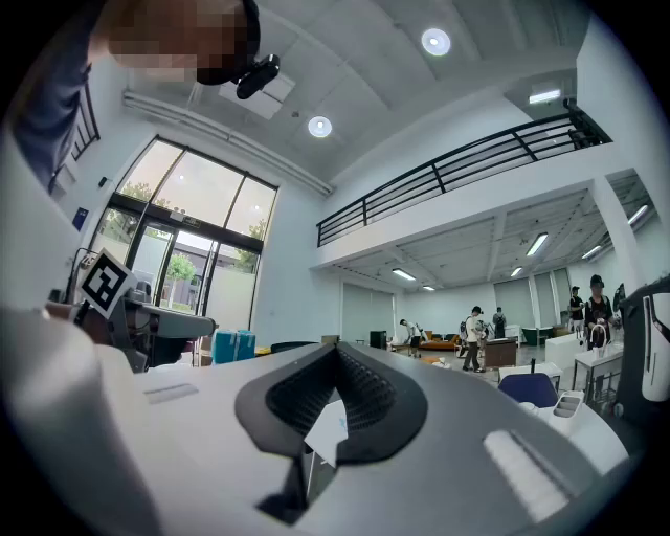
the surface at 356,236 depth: 2.86m.
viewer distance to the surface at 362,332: 4.65m.
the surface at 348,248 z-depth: 2.96m.
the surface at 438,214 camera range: 1.83m.
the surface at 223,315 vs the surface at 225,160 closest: The surface at 223,315.
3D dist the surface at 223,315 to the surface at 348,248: 2.73m.
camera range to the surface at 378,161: 3.18m.
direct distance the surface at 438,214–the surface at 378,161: 2.21m.
